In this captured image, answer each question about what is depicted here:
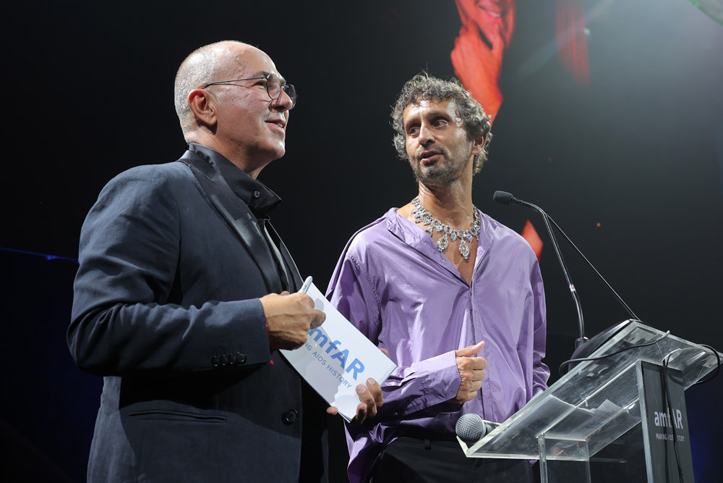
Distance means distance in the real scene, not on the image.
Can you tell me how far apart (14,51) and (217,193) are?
162cm

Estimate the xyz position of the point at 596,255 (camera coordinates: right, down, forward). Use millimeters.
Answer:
(1372, 80, 3574)

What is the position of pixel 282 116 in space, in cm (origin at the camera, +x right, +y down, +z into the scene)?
(-23, -36, 176)

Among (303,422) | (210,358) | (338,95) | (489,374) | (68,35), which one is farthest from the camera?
(338,95)

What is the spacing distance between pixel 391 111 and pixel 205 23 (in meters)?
1.08

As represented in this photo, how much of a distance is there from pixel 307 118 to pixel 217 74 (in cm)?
158

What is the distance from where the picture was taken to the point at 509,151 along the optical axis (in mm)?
3625

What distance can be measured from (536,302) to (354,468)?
0.93 metres

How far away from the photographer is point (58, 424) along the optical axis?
2529 mm

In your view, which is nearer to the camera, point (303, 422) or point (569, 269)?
point (303, 422)

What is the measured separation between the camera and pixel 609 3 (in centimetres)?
388

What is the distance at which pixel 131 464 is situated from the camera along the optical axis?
1084 mm

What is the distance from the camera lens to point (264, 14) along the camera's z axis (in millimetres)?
3057

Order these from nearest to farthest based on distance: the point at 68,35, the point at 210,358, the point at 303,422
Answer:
the point at 210,358 → the point at 303,422 → the point at 68,35

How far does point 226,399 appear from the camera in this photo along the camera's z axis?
1195 millimetres

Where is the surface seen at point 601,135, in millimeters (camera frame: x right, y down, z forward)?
(1457, -644, 3715)

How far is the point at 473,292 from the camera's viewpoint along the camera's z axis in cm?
207

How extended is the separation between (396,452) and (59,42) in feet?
6.97

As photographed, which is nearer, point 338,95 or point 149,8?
point 149,8

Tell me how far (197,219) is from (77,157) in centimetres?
159

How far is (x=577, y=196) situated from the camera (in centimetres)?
363

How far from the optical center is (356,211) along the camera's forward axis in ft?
11.1

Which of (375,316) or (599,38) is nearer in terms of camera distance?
(375,316)
